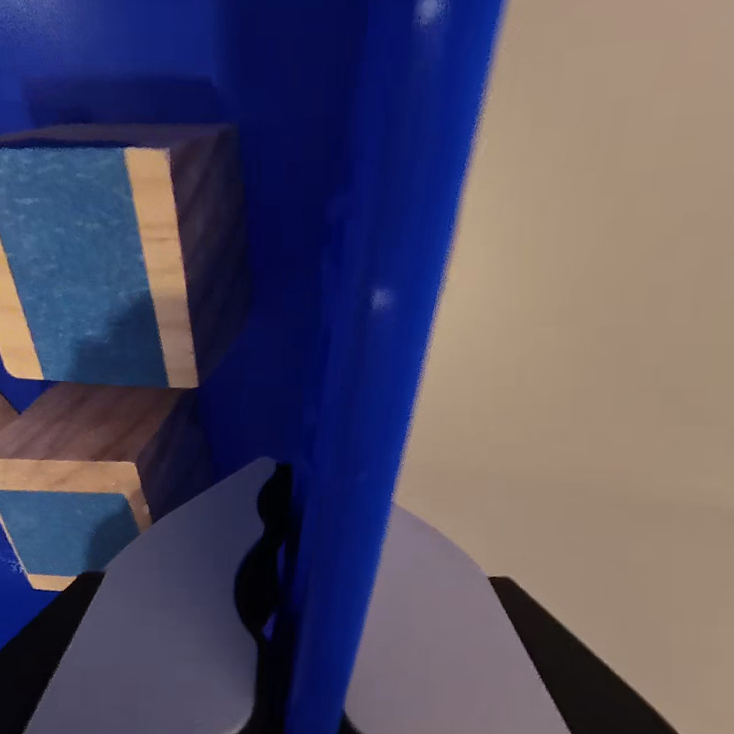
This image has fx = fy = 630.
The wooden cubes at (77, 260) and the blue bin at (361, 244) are 72 mm apart.
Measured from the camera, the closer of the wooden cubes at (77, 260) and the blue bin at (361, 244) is the blue bin.
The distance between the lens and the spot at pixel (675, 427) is 314 mm.
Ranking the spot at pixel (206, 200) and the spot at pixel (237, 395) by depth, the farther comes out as the spot at pixel (237, 395).
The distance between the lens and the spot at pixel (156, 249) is 105 mm.
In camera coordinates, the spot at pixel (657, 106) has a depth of 267 mm.
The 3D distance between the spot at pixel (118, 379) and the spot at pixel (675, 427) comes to 278 mm.
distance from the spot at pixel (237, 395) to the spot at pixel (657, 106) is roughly 201 mm
